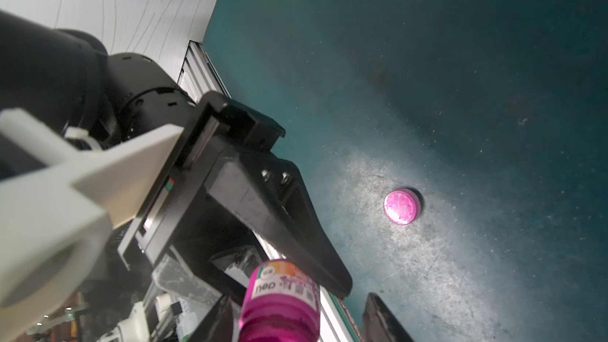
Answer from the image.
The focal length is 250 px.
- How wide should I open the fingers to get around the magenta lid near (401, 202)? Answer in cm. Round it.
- 4 cm
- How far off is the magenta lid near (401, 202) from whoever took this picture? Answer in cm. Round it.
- 25 cm
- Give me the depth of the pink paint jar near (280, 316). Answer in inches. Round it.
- 4 in
